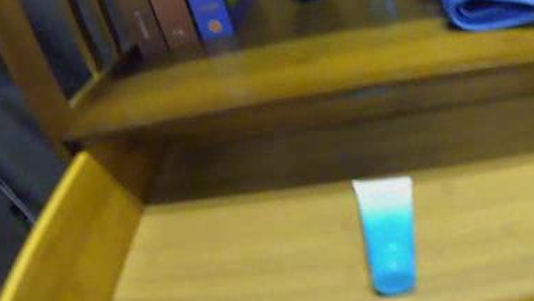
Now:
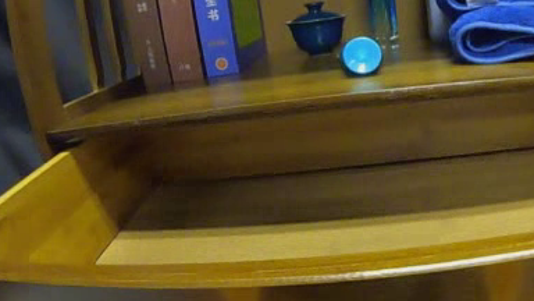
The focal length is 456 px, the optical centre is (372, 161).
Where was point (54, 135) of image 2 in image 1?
[69, 140]
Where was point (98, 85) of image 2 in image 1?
[94, 66]
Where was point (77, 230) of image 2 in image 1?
[109, 225]
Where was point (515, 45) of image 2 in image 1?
[508, 11]
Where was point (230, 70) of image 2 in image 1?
[224, 32]
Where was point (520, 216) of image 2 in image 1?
[513, 178]
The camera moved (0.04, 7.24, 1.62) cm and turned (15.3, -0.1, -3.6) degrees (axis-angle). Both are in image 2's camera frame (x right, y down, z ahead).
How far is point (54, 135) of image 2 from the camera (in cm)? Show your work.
In image 1: (69, 140)
Lens distortion: too large to triangulate
Depth ~ 31.0 cm
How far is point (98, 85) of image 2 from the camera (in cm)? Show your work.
In image 1: (94, 66)
Lens distortion: too large to triangulate
Depth ~ 39.3 cm
